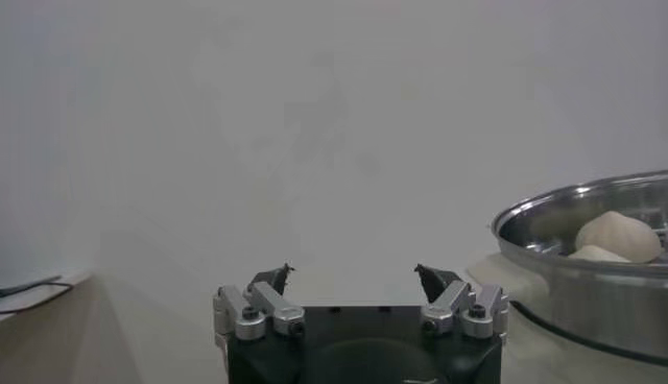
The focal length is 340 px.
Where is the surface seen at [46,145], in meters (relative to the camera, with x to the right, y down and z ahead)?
(-0.509, -0.084, 0.598)

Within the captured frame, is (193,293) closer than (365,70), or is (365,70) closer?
(365,70)

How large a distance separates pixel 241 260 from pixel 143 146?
272 mm

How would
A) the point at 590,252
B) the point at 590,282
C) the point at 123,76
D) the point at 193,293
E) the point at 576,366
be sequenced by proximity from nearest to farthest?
the point at 590,282
the point at 576,366
the point at 590,252
the point at 123,76
the point at 193,293

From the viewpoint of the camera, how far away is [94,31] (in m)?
0.572

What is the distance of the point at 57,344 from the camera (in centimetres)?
67.2

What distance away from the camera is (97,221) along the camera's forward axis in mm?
628

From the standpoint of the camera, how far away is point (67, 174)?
2.000ft

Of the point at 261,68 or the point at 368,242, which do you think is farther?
the point at 368,242

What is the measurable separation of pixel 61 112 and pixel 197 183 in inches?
10.18

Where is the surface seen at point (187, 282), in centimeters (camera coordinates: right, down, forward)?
(-28.6, 17.1, 66.0)

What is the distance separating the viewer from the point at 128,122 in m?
0.601

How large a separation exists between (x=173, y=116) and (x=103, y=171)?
16.3cm

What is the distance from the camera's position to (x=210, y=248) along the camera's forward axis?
651 mm

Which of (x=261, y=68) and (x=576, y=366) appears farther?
(x=261, y=68)

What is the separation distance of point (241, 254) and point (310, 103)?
310mm

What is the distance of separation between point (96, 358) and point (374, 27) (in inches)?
32.85

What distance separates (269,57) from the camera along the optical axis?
0.599m

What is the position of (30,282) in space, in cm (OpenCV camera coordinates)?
(-56.4, 16.4, 62.9)

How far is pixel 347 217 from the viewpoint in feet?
2.153

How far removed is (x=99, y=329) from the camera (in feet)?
2.200

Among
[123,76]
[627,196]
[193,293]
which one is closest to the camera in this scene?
[627,196]

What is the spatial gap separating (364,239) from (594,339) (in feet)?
1.412
